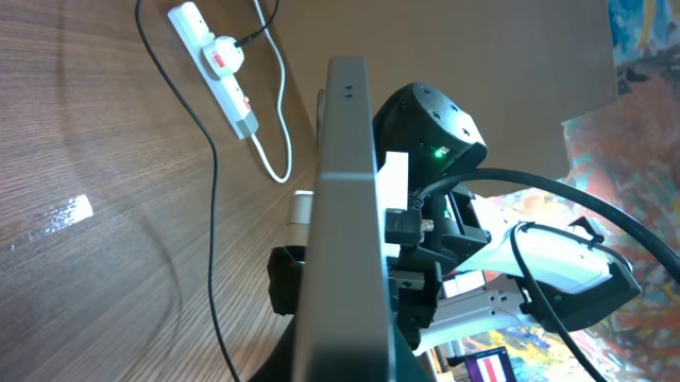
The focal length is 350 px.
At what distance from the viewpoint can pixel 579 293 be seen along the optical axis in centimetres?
37.7

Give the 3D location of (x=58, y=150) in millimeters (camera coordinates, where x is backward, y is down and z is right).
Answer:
(-270, -33, -223)

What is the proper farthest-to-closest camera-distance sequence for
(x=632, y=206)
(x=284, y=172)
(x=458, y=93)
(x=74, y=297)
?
(x=632, y=206), (x=458, y=93), (x=284, y=172), (x=74, y=297)

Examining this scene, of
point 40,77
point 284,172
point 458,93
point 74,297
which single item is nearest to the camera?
point 74,297

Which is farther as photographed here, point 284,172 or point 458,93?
point 458,93

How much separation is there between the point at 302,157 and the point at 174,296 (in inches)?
20.98

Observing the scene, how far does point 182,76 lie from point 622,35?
2.77 meters

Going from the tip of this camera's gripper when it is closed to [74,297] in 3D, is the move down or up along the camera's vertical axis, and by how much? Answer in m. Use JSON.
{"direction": "down", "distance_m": 0.044}

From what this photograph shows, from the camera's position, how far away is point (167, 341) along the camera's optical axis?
7.6 centimetres

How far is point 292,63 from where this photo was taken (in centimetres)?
94.3

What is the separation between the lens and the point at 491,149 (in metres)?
0.94

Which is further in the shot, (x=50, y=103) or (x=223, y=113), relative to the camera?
(x=223, y=113)

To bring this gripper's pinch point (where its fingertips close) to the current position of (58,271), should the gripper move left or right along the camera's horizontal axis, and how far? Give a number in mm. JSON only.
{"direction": "left", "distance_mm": 202}

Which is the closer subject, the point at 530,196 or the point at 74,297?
the point at 74,297

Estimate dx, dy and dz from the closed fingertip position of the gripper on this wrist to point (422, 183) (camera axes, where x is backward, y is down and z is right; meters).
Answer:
(-0.130, -0.039, 0.054)

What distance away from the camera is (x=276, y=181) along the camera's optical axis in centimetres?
65.2

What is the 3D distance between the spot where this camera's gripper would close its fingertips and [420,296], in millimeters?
116

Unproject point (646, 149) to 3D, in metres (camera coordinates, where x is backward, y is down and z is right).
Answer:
(-2.314, -0.291, 2.075)

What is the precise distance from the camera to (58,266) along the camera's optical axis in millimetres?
246

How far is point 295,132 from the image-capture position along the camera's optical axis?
843mm

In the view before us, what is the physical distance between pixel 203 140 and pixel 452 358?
2075 millimetres

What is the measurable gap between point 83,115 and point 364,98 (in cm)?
30.2

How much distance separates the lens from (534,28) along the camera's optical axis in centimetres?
83.5

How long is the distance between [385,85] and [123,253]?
2.522 ft

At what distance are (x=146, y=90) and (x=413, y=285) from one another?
36.2 centimetres

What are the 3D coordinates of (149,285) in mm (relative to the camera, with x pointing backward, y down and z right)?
(-316, 87, -177)

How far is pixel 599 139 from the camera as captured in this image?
7.717ft
